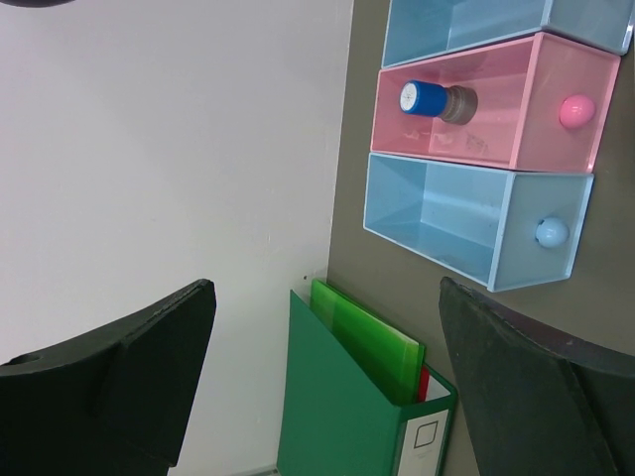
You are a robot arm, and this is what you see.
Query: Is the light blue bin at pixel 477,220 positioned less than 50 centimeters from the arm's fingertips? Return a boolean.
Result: true
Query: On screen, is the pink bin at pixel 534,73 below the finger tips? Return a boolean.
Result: false
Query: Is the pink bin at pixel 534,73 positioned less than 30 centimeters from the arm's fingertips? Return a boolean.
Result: true
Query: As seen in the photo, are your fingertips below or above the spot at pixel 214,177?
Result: below
